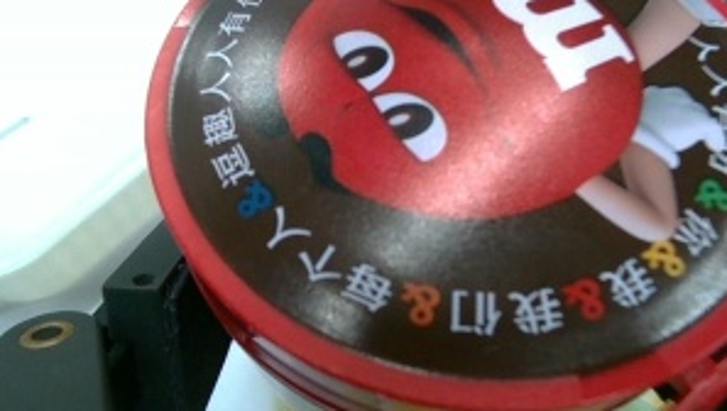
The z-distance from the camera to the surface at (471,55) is 2.6 in.
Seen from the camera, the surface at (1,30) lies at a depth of 9.3 in.
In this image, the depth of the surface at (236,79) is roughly 2.6 in.
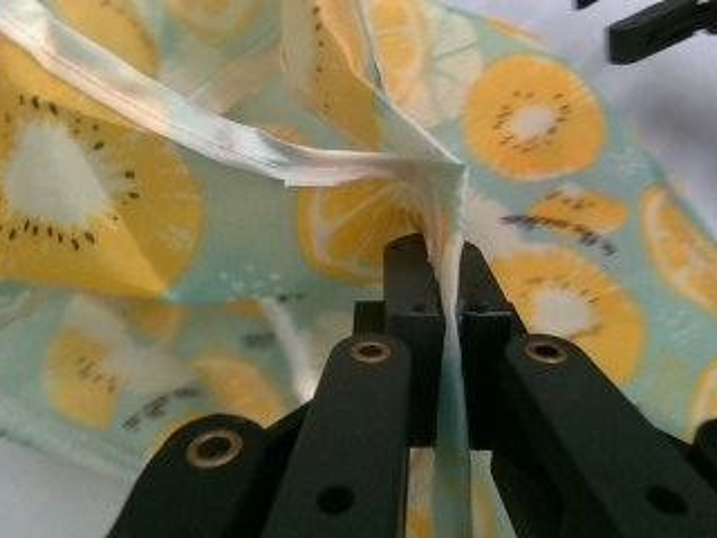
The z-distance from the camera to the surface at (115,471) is 6.1 in.
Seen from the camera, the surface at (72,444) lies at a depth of 6.0 in.
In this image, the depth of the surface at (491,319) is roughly 3.2 in.
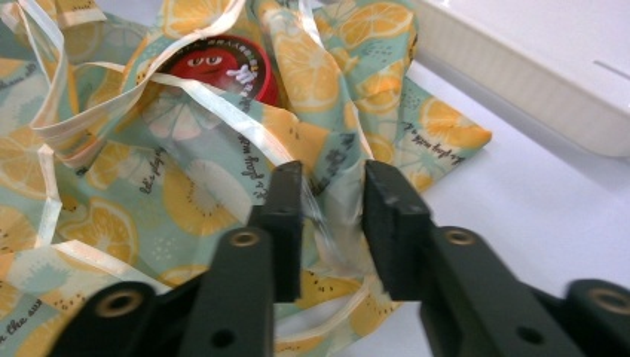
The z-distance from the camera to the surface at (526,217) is 6.9 in.
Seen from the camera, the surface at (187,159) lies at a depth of 5.5 in.
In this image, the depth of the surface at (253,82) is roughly 5.6 in.
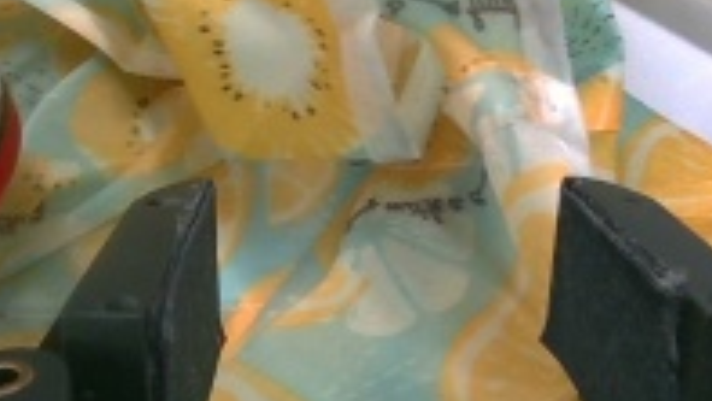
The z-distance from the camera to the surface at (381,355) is 4.8 in.
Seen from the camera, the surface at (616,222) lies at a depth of 3.4 in.
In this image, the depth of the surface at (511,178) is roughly 4.6 in.
